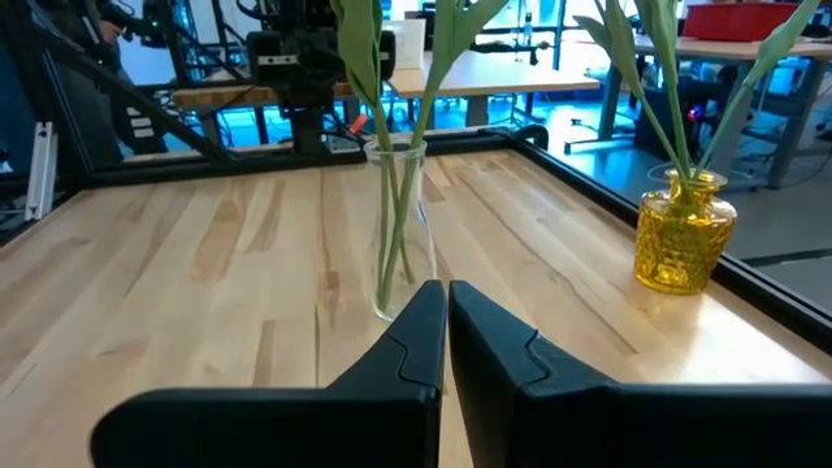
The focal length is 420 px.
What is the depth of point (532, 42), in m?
4.542
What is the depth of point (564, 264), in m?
0.420
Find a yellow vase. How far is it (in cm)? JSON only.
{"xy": [685, 219], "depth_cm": 34.2}
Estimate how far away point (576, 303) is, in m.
0.364
